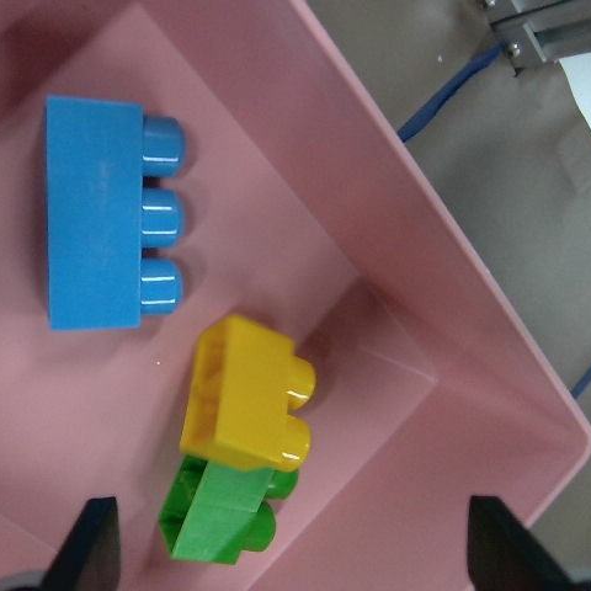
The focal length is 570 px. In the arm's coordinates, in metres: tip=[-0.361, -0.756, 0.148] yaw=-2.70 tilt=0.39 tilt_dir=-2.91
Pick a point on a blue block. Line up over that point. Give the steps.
Blue block: at (105, 144)
Going straight down, the gripper lands at: (173, 360)
Offset right in the picture: about -0.032 m
Offset up in the picture: about 0.105 m
Picture right, in the arm's axes = (cos(yaw), sin(yaw)) = (cos(-2.70), sin(-2.70)) = (-0.904, -0.427)
Picture up, in the arm's axes = (-sin(yaw), cos(yaw)) = (0.427, -0.904)
Move = offset right * picture right + offset up * picture up = -0.032 * (-0.904, -0.427) + 0.105 * (0.427, -0.904) = (0.074, -0.081) m
New position = tip + move = (-0.361, -0.756) + (0.074, -0.081) = (-0.287, -0.837) m
Length of the move = sqrt(0.074^2 + (-0.081)^2) = 0.110 m
Lined up before moving (within 0.02 m)? 0.110 >= 0.02, so no
